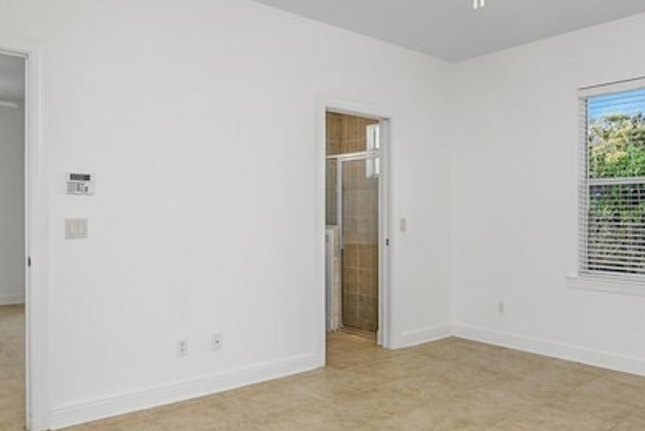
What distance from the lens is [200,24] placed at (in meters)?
3.64

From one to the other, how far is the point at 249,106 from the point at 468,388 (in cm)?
256

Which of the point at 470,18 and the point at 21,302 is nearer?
the point at 470,18

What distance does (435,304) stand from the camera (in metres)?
5.10

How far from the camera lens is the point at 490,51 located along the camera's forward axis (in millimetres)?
4851

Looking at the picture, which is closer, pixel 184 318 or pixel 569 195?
pixel 184 318

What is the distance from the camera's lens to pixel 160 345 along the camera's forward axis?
11.4 feet

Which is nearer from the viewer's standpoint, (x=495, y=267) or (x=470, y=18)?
(x=470, y=18)

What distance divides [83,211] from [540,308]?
12.0 feet

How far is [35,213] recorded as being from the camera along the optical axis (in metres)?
3.08

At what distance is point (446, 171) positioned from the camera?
522 cm

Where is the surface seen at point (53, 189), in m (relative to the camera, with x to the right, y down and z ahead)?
(-1.53, -0.15, 3.13)

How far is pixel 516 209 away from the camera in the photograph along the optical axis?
15.4ft

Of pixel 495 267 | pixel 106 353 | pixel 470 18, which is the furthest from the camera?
pixel 495 267

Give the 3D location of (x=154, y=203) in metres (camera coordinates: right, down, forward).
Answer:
(-1.07, -0.08, 3.45)

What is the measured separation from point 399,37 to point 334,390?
2.96 m

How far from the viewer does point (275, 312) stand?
4.00m

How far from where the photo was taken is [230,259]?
377cm

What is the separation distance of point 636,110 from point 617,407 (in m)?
2.27

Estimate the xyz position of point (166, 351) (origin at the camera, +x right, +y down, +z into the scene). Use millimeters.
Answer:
(-999, 885, 3495)

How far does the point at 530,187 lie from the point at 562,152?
41cm

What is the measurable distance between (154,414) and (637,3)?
4324mm

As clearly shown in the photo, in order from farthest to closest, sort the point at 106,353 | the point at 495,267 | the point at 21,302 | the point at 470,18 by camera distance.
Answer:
the point at 21,302 → the point at 495,267 → the point at 470,18 → the point at 106,353
